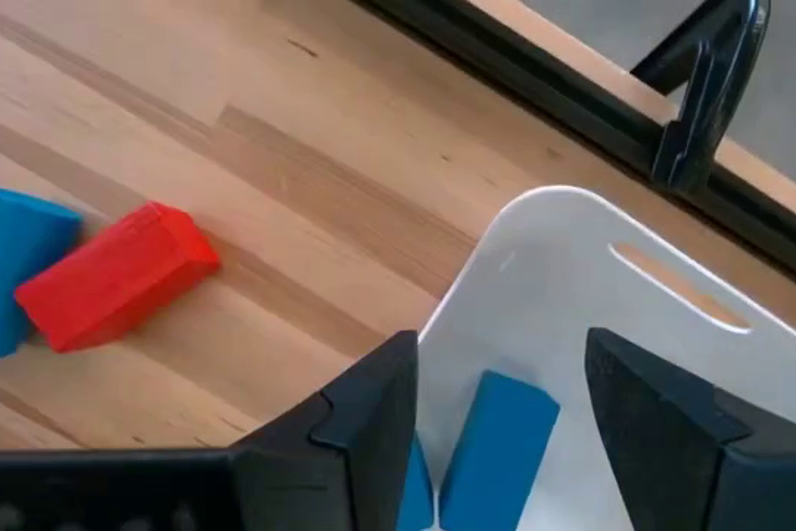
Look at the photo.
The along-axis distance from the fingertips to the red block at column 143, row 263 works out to 8 centimeters.
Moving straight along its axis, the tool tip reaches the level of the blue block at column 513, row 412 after 7 centimeters.
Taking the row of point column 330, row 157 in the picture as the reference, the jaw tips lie below it.
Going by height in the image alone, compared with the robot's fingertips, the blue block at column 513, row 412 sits lower.
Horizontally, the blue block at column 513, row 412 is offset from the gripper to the right.
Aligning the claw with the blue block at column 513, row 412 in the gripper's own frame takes 1 centimeter right and 7 centimeters down.
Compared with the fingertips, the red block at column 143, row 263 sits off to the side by 14 centimeters left.
